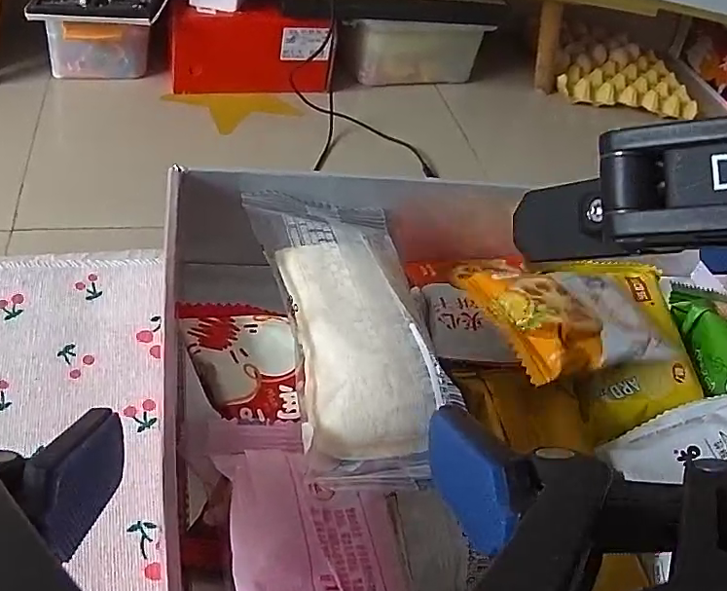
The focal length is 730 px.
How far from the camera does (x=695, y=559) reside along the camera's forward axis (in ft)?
0.236

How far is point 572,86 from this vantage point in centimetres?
112.8

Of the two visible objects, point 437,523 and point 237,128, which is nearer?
point 437,523

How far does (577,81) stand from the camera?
1.132 metres

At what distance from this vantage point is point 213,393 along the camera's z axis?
0.194 metres

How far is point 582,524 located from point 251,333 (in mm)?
141

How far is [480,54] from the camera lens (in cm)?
118.1

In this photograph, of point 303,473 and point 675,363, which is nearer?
point 303,473

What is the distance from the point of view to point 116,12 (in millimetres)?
848

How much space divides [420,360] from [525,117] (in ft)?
3.183

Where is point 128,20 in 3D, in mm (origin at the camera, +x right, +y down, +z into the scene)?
(-297, -354, 853)

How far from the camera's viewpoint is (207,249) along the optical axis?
0.830 feet

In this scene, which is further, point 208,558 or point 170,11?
point 170,11

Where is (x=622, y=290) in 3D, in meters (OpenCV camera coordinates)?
(0.095, -0.001, 0.255)

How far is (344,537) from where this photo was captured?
151 millimetres

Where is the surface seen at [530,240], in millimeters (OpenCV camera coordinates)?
(41, -13, 172)

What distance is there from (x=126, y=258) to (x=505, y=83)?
980mm

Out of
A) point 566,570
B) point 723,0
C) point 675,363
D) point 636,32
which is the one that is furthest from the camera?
point 636,32

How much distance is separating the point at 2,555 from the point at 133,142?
86.4 centimetres

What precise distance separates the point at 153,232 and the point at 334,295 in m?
0.612

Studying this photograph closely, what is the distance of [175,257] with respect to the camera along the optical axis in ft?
0.683

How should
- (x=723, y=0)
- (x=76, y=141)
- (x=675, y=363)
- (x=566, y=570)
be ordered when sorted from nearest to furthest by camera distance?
(x=566, y=570)
(x=675, y=363)
(x=76, y=141)
(x=723, y=0)

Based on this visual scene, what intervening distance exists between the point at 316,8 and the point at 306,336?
32.55 inches
